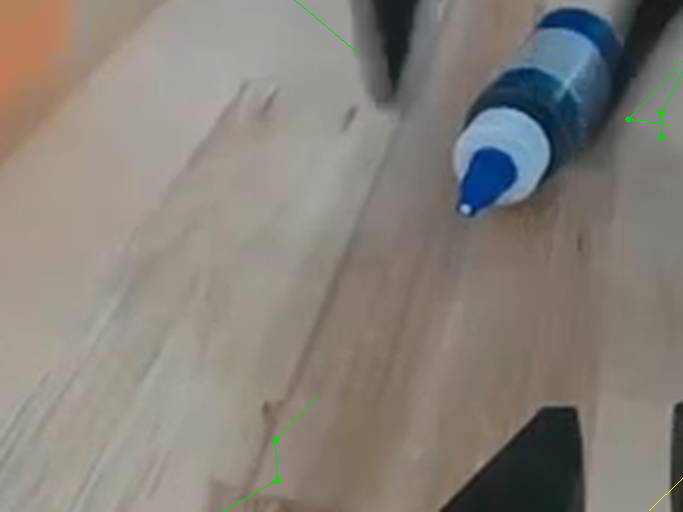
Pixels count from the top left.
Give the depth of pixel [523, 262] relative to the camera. 307 mm
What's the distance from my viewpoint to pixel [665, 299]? 300 mm
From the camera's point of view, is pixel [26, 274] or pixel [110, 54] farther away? pixel [110, 54]
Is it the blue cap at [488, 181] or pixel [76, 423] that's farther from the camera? the blue cap at [488, 181]
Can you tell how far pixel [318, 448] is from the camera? 244 mm
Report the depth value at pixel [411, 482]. 239 mm
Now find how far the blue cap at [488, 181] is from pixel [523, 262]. 27 mm
